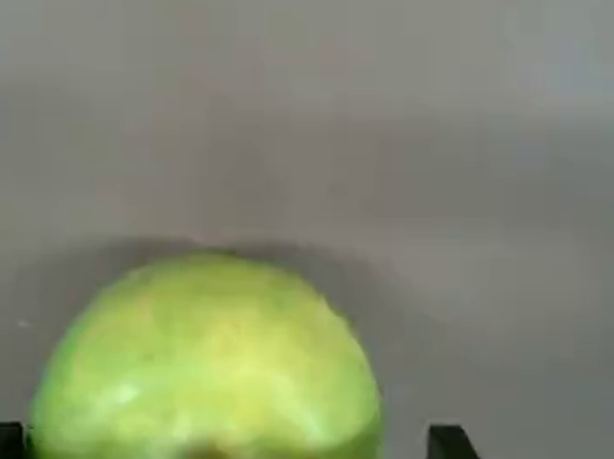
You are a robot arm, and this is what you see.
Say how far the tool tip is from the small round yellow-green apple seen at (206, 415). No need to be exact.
Around 3 centimeters.
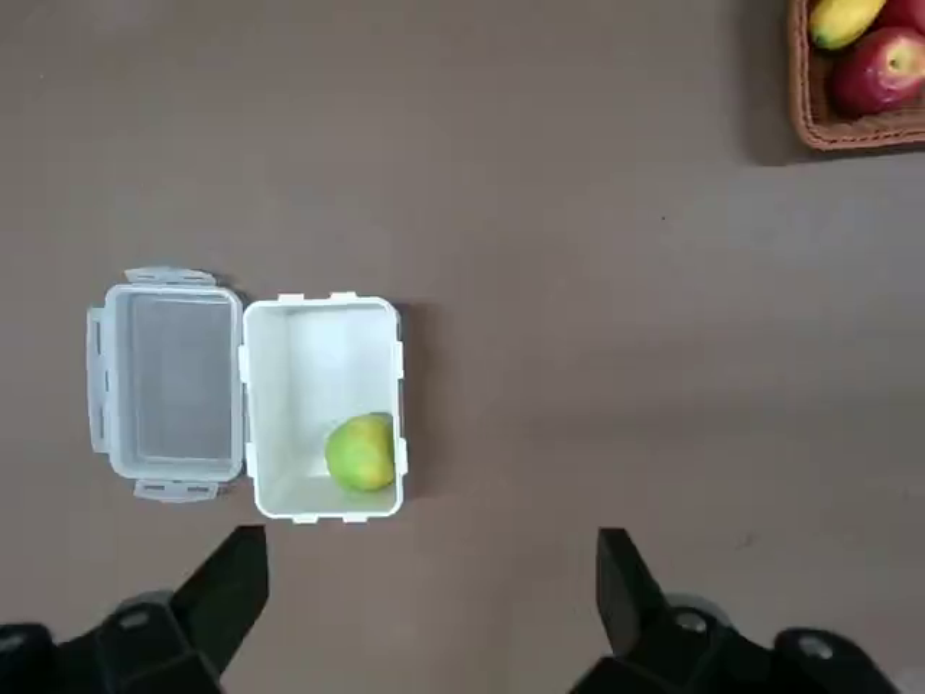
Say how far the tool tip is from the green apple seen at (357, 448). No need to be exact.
Around 45 centimeters.
